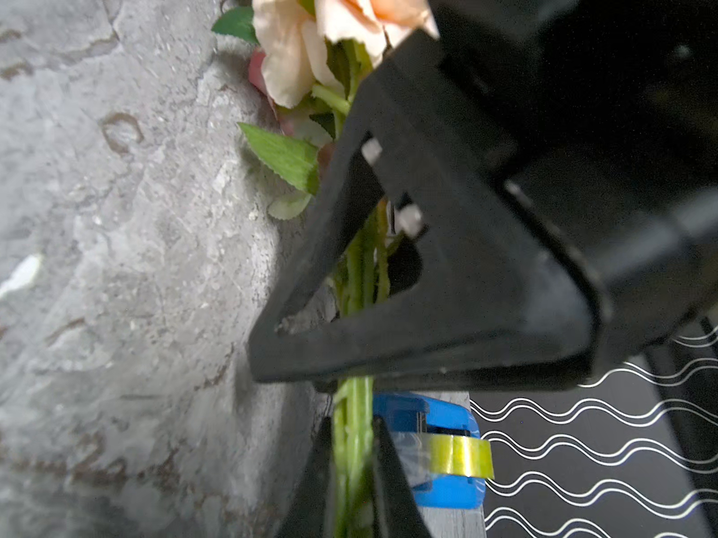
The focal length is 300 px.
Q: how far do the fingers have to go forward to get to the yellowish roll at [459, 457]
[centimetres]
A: approx. 4.6 centimetres
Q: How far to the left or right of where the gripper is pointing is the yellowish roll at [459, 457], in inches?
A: 2.4 inches right
